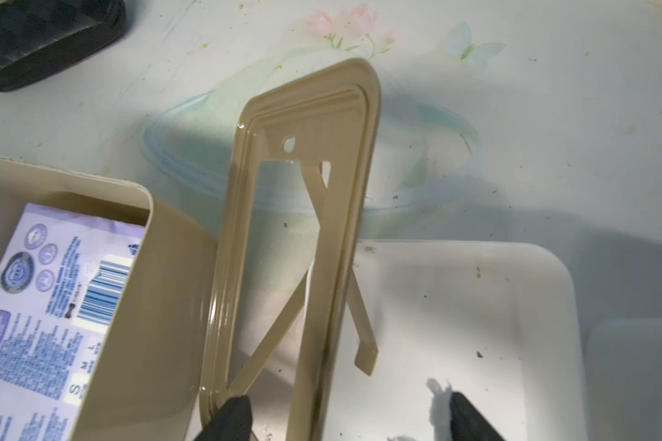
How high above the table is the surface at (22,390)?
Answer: It's 7.1 centimeters up.
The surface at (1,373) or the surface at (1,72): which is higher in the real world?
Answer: It's the surface at (1,373).
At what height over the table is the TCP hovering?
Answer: The drop is 11.3 centimeters.
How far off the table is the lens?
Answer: It's 21.8 centimeters up.
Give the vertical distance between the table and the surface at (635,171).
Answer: It's 0.0 centimeters up.
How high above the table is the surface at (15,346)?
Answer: It's 7.0 centimeters up.
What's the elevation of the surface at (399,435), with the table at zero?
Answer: Its height is 0.0 centimeters.
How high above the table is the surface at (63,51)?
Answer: It's 1.6 centimeters up.
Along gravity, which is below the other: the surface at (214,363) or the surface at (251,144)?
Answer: The surface at (214,363) is lower.
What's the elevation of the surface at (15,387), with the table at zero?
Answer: It's 7.1 centimeters up.
